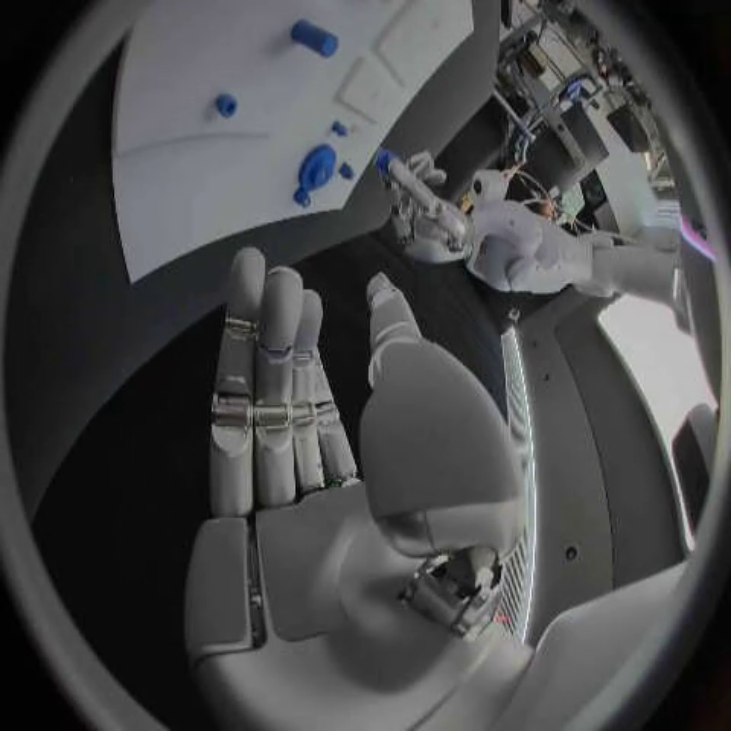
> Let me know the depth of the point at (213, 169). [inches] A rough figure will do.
Around 5 inches.
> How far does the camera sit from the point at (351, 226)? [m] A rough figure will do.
0.52 meters or so.
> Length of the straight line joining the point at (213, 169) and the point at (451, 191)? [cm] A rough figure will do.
roughly 151 centimeters
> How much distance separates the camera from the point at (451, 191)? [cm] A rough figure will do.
About 113 centimeters.
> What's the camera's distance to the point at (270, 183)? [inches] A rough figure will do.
It's 8 inches away.
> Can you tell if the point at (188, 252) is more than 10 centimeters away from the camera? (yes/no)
Yes
